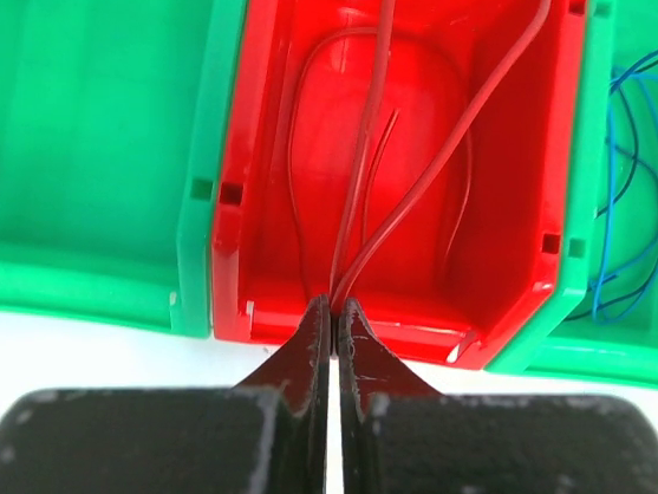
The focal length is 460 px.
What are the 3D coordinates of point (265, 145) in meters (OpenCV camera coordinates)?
(-0.024, -0.039, 0.179)

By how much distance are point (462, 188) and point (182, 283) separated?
14.1cm

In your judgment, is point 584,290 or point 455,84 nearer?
point 584,290

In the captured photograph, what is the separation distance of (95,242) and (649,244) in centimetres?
28.6

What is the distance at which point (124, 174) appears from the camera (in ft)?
0.713

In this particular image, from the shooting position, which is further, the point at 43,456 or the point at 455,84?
the point at 455,84

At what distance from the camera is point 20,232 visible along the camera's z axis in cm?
21.1

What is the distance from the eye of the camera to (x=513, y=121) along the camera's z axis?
0.189 metres

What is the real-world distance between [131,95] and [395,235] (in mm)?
142

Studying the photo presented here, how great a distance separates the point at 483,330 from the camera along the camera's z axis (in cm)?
18.9

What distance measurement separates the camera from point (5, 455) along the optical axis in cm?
3.2

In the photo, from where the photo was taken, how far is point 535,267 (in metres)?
0.161

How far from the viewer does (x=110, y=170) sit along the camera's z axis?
217 mm

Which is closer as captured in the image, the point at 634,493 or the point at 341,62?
the point at 634,493

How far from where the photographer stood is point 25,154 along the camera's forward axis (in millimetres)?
213

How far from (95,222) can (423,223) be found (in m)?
0.156

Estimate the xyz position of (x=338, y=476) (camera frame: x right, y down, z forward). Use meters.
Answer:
(0.002, 0.049, 0.097)
